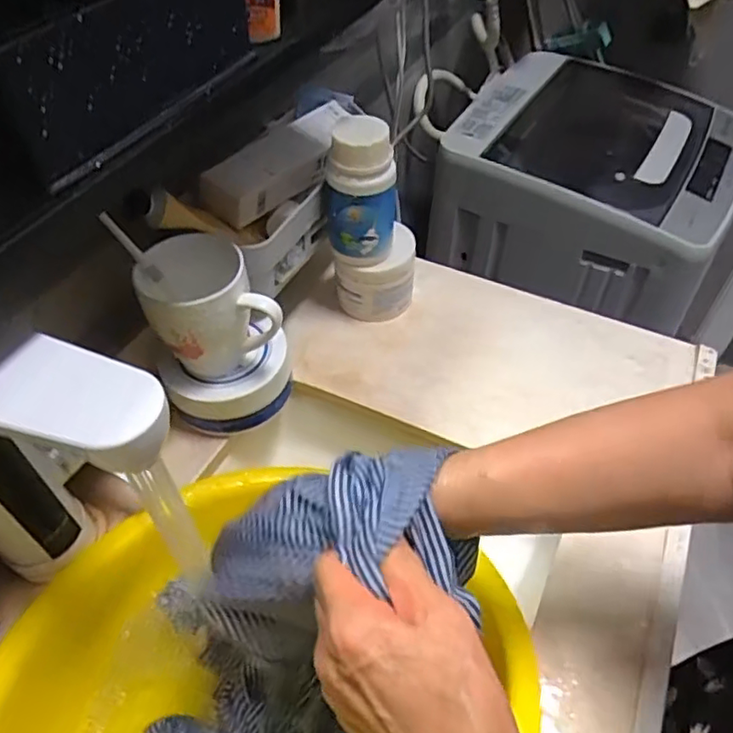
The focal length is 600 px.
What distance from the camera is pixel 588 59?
1161 millimetres

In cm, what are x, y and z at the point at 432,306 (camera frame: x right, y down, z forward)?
(7.2, -6.5, 65.7)

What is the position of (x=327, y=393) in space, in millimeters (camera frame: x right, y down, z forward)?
(-38, 26, 592)

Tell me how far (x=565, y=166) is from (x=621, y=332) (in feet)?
1.935

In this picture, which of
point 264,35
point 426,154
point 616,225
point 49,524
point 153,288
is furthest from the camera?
point 426,154

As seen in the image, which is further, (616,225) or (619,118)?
(619,118)

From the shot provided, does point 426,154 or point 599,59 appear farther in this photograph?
point 599,59

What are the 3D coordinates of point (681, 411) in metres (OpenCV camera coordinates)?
(0.163, 0.023, 0.313)

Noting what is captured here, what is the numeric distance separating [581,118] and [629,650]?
91.8 centimetres

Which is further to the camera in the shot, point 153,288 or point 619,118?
point 619,118

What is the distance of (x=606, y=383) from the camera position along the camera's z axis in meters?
0.595

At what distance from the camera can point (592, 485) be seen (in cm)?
31.6

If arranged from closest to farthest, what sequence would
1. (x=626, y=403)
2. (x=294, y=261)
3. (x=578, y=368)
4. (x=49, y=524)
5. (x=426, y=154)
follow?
1. (x=626, y=403)
2. (x=49, y=524)
3. (x=294, y=261)
4. (x=578, y=368)
5. (x=426, y=154)

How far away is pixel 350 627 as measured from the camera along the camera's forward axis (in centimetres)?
25.4

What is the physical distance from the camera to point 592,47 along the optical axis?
1138mm

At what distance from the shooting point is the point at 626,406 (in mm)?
334

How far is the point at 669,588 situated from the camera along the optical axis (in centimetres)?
44.9

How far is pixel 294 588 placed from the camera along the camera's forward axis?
0.322 metres

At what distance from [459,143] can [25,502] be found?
76.0 centimetres

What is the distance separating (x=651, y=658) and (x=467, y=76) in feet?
3.472

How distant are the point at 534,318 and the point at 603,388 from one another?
102mm

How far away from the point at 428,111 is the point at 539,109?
208mm

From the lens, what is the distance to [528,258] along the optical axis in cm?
93.6
